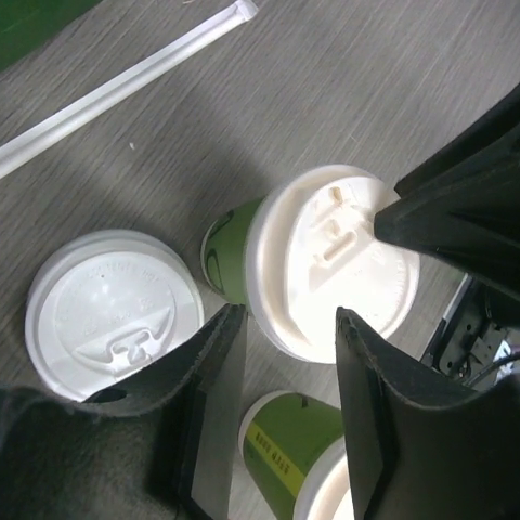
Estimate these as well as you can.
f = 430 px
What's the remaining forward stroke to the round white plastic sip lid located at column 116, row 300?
4.5 centimetres
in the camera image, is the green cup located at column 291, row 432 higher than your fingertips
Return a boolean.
false
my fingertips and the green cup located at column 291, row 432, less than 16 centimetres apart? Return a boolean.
true
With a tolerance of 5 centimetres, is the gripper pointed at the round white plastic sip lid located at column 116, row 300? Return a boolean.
false
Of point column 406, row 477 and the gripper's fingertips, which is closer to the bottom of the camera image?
point column 406, row 477
